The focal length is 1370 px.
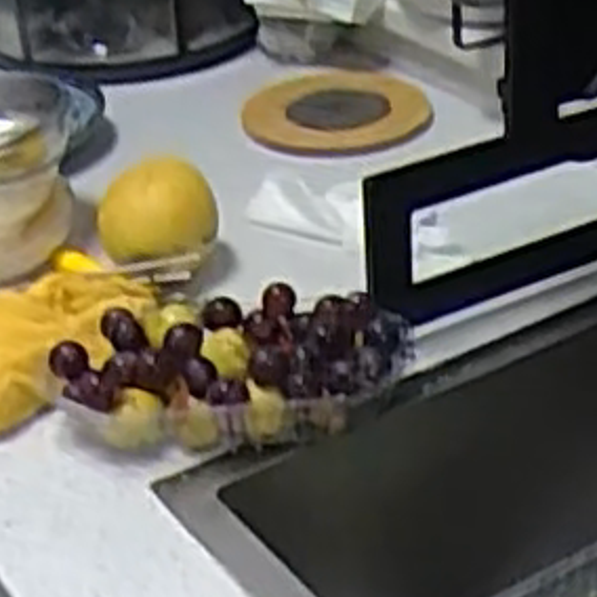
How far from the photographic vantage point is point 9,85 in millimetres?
1030

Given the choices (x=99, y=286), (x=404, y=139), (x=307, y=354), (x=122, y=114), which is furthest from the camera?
(x=122, y=114)

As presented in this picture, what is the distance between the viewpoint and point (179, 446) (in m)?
0.785

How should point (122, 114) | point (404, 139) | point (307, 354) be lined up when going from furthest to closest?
point (122, 114) → point (404, 139) → point (307, 354)

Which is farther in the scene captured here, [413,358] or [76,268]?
[76,268]

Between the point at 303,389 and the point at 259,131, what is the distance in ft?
1.367

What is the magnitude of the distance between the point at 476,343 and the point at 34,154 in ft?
1.070

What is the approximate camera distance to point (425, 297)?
34.35 inches

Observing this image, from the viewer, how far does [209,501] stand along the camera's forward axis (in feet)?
2.510

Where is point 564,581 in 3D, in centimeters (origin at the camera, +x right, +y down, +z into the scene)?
(18.9, 20.1, 95.5)

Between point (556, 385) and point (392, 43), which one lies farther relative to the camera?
point (392, 43)

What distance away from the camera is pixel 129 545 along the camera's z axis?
2.402ft

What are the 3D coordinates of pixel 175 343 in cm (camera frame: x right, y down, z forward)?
(-7.1, 2.7, 80.1)

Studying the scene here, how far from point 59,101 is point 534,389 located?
1.309 ft

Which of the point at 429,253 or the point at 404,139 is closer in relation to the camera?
the point at 429,253

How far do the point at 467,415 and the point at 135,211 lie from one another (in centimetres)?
26.2

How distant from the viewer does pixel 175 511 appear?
760 mm

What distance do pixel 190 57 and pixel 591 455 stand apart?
1.790 ft

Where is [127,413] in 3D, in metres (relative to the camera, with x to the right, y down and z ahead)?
(-0.097, 0.065, 0.780)

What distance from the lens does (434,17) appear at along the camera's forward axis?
1.185m

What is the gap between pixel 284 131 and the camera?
1.159 metres

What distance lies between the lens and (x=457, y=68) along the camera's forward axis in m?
1.182

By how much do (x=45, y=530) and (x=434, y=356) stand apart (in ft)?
0.874
